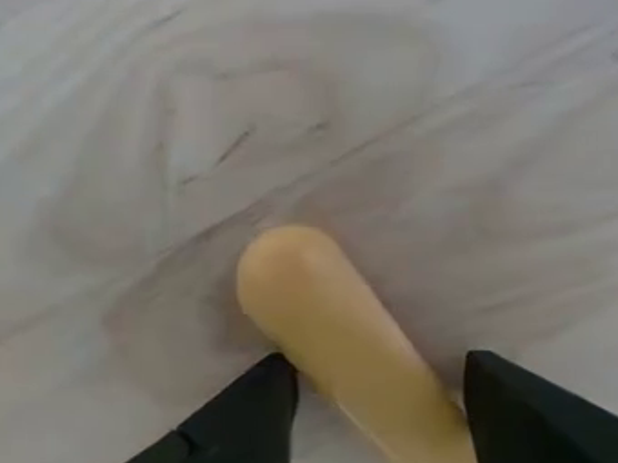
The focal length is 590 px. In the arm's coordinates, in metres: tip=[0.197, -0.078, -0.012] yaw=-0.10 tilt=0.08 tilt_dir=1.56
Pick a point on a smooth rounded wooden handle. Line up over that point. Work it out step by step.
Smooth rounded wooden handle: pixel (340, 336)
Where the gripper would land: (371, 374)
Gap right in the image ≈ -0.006 m
Gap up in the image ≈ 0.009 m
Image right, in the arm's axes = (cos(yaw), sin(yaw)) = (cos(-0.10), sin(-0.10)) = (0.995, -0.100)
Image up, in the arm's axes = (-sin(yaw), cos(yaw)) = (0.100, 0.995)
Move = gap right × image right + gap up × image up = -0.006 × (0.995, -0.100) + 0.009 × (0.100, 0.995) = (-0.005, 0.010) m
New position = tip + move = (0.197, -0.078) + (-0.005, 0.010) = (0.192, -0.068) m
Length of the move = √((-0.005)² + 0.010²) = 0.011 m
Lined up before the move (within 0.02 m)? 0.011 < 0.02, so yes
